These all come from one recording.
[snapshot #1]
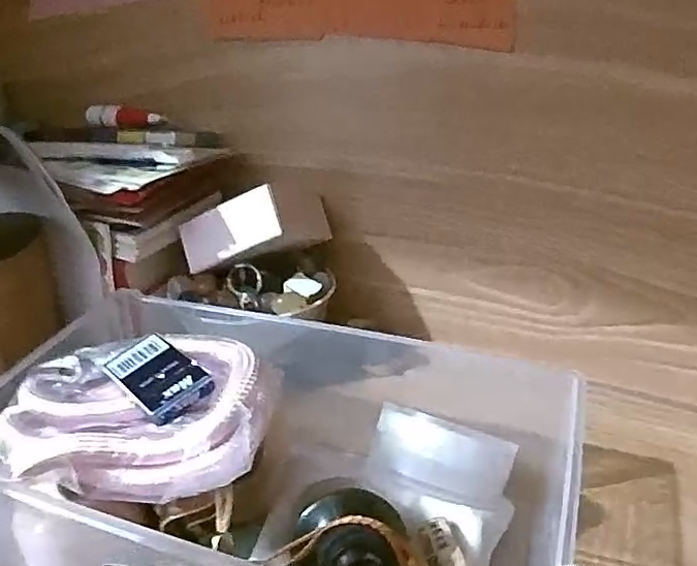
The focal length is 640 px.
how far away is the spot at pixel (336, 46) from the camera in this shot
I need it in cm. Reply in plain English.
From the lens, the spot at pixel (336, 46) is about 39.5 cm away.
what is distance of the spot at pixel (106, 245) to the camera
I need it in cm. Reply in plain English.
Looking through the camera, the spot at pixel (106, 245) is about 37.9 cm away.
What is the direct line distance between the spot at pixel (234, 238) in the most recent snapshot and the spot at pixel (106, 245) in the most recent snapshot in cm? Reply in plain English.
The direct distance between the spot at pixel (234, 238) in the most recent snapshot and the spot at pixel (106, 245) in the most recent snapshot works out to 8.1 cm.
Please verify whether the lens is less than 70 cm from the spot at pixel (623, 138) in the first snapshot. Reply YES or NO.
YES
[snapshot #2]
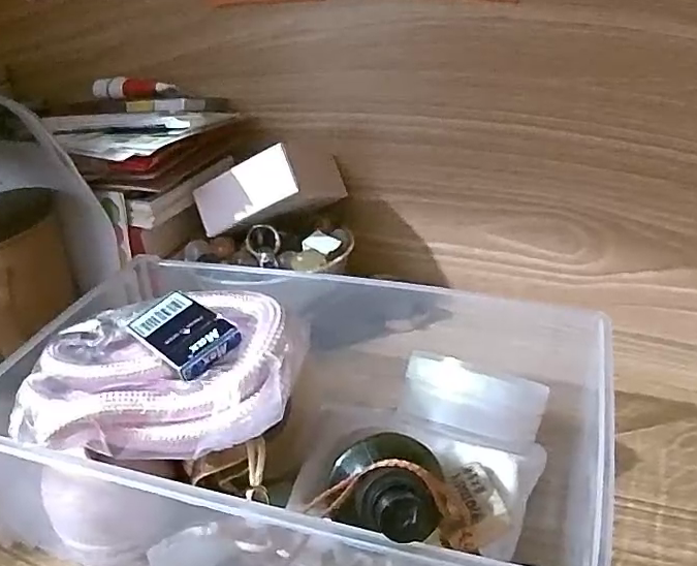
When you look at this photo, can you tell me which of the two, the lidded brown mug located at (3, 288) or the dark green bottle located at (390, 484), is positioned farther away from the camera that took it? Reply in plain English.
Of the lidded brown mug located at (3, 288) and the dark green bottle located at (390, 484), the one farther from the camera is the lidded brown mug.
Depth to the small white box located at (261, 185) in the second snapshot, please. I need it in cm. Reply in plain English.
The camera sees the small white box located at (261, 185) in the second snapshot at a depth of 38.0 cm.
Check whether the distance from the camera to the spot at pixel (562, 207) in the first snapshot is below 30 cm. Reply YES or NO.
NO
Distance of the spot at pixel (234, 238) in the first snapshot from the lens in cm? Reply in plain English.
The spot at pixel (234, 238) in the first snapshot appears at a camera distance of 38.5 cm.
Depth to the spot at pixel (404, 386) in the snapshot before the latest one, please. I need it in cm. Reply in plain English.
The distance between the camera and the spot at pixel (404, 386) in the snapshot before the latest one comes out to 31.2 cm.
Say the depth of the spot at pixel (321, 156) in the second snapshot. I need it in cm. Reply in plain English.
The estimated depth of the spot at pixel (321, 156) in the second snapshot from the camera is 41.9 cm.
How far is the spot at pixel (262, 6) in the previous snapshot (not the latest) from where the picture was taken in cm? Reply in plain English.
The spot at pixel (262, 6) in the previous snapshot (not the latest) appears at a camera distance of 40.1 cm.
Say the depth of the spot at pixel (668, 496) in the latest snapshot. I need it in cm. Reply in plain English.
Along the camera's viewing axis, the spot at pixel (668, 496) in the latest snapshot is 26.9 cm out.
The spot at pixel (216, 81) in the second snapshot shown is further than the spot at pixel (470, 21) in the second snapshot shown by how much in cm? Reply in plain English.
The difference in camera distance, the spot at pixel (216, 81) in the second snapshot shown minus the spot at pixel (470, 21) in the second snapshot shown, is 7.7 cm.
